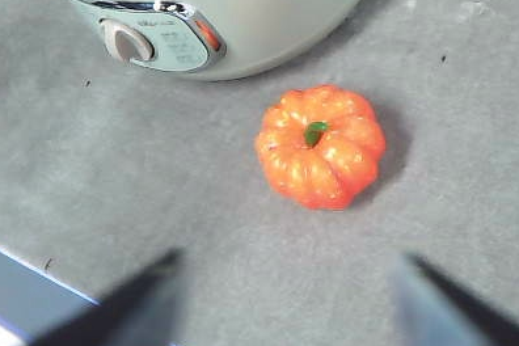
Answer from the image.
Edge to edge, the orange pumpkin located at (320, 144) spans 8 centimeters.
